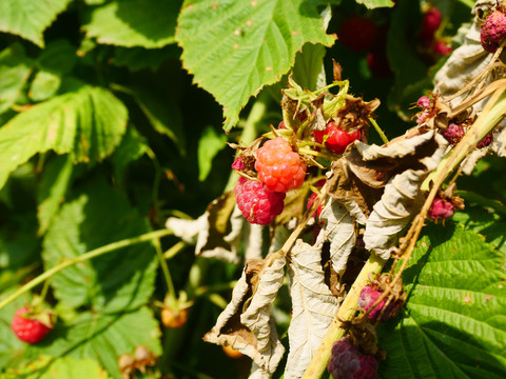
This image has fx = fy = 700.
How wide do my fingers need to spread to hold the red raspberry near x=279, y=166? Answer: ~1.7cm
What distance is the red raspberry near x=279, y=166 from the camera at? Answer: ~21.7cm
